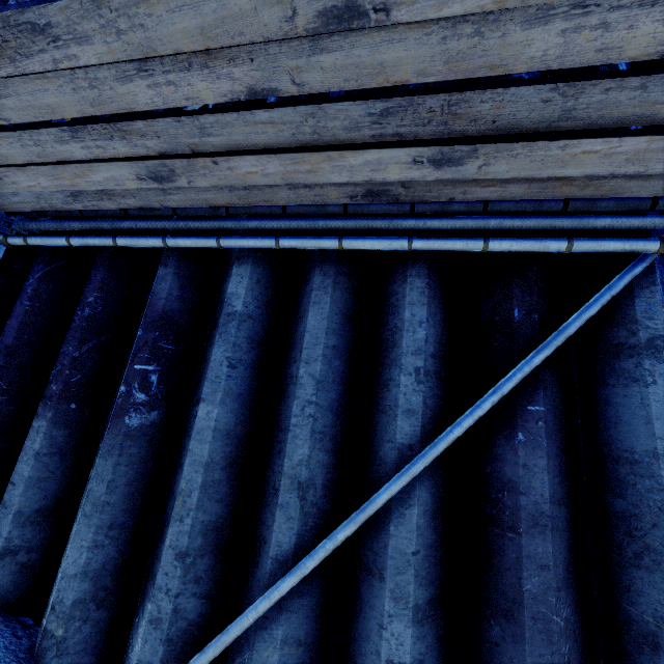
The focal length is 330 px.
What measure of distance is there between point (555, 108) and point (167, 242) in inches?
75.2

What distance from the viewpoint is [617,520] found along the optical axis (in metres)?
1.33

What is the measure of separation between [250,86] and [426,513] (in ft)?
5.87

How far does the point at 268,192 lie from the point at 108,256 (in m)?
1.25

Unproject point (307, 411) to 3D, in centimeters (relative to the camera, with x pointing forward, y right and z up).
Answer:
(160, -12, -38)

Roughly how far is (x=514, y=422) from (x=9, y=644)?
2442 millimetres

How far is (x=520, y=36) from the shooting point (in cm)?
94

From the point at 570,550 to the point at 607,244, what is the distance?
129 centimetres

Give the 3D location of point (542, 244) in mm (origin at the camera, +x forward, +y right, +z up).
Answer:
(1515, 958, 400)

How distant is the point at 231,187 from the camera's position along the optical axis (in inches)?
65.9

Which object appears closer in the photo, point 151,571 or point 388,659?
point 388,659

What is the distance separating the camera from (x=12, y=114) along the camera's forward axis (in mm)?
1413

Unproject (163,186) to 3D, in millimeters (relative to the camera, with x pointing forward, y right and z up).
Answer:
(1703, -865, 748)

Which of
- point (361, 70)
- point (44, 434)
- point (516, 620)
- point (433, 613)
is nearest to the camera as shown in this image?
point (361, 70)

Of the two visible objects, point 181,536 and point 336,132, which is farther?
point 181,536

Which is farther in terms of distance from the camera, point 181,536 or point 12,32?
point 181,536

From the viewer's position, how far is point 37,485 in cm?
178

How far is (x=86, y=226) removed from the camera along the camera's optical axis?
6.94ft

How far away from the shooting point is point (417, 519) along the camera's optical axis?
1378 millimetres

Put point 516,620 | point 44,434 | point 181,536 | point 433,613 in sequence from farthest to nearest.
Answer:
point 44,434, point 181,536, point 433,613, point 516,620

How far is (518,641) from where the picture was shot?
1.21 meters

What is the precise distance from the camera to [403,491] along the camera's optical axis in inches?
55.7

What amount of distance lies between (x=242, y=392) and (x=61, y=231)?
184cm
